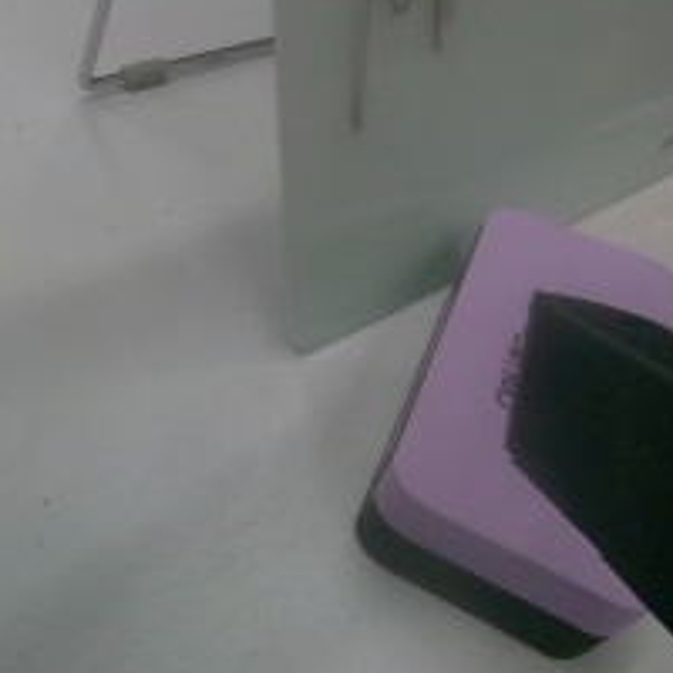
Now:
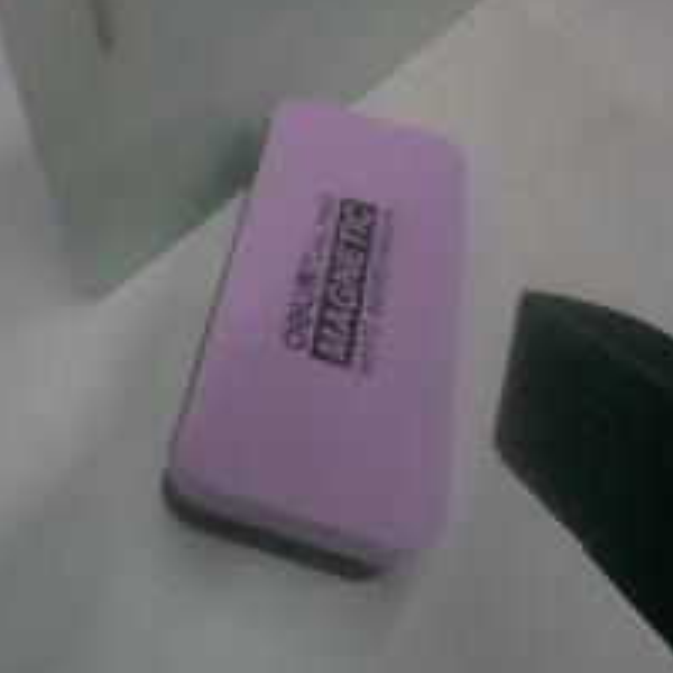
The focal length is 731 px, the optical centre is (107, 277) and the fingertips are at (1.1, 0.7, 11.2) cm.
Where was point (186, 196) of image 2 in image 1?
[395, 279]
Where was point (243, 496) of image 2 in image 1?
[454, 520]
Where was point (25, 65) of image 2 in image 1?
[291, 126]
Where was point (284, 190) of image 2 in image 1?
[496, 281]
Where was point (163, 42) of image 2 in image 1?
[401, 135]
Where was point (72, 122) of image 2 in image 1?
[316, 185]
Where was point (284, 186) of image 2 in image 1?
[496, 278]
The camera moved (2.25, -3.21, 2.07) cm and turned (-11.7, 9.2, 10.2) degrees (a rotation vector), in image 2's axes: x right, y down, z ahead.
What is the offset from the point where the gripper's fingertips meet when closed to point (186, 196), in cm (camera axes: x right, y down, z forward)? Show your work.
In image 1: (395, 279)
Lens distortion: small
With the camera's turn undone = (395, 279) rotated by (11.7, -9.2, -10.2) degrees = (255, 91)
Shift in y = 91 - 196 = -105 px
Pixels from centre = 91 - 277 = -186 px
Depth = (focal length * move down - pixels from centre * move ahead) / shift = (731 * (-3.21) - (-186) * 2.07) / (-105) = (-2346.51 - (-385.02)) / (-105) = -1961.49 / (-105) = 18.7 cm
Right of the camera = (x - centre x) * depth / focal length = (186 - 107) * 18.7 / 731 = 2.0 cm
Down from the camera = (y - centre y) * depth / focal length = (196 - 277) * 18.7 / 731 = -2.1 cm
Offset = (right, down, depth) - fingertips = (2.0, -2.1, 18.7) - (1.1, 0.7, 11.2) = (0.9, -2.8, 7.5) cm
Between the fingers? no
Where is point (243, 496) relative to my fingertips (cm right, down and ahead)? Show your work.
In image 1: (454, 520)
Lens distortion: small
With the camera's turn undone = (454, 520) rotated by (11.7, -9.2, -10.2) degrees = (331, 305)
Shift in y = 305 - 496 = -191 px
Pixels from centre = 305 - 277 = 28 px
Depth = (focal length * move down - pixels from centre * move ahead) / shift = (731 * (-3.21) - 28 * 2.07) / (-191) = (-2346.51 - 57.96) / (-191) = -2404.47 / (-191) = 12.6 cm
Right of the camera = (x - centre x) * depth / focal length = (243 - 107) * 12.6 / 731 = 2.3 cm
Down from the camera = (y - centre y) * depth / focal length = (496 - 277) * 12.6 / 731 = 3.8 cm
Offset = (right, down, depth) - fingertips = (2.3, 3.8, 12.6) - (1.1, 0.7, 11.2) = (1.2, 3.1, 1.4) cm
Between the fingers? no
